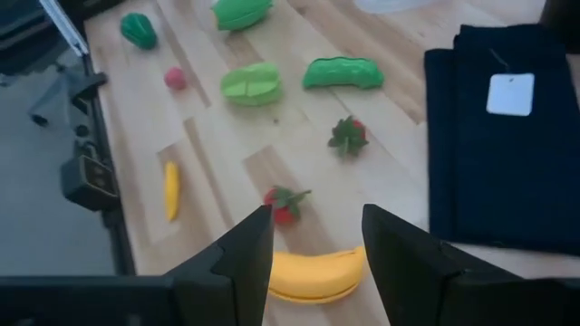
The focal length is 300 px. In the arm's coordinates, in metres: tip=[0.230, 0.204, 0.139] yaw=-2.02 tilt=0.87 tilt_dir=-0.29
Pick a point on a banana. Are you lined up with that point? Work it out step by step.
Banana: at (313, 273)
Where the gripper would land if it went straight down: (339, 270)
Error right in the picture ≈ -0.020 m
Error up in the picture ≈ -0.002 m
Picture right, in the arm's axes = (cos(yaw), sin(yaw)) = (cos(-2.02), sin(-2.02)) = (-0.434, -0.901)
Picture up, in the arm's axes = (-sin(yaw), cos(yaw)) = (0.901, -0.434)
Move = error right × picture right + error up × picture up = -0.020 × (-0.434, -0.901) + (-0.002) × (0.901, -0.434) = (0.007, 0.019) m
New position = tip + move = (0.230, 0.204) + (0.007, 0.019) = (0.237, 0.223) m
Length of the move = √(0.007² + 0.019²) = 0.02025 m
Lined up (within 0.02 m)? 0.02025 ≥ 0.02, so no
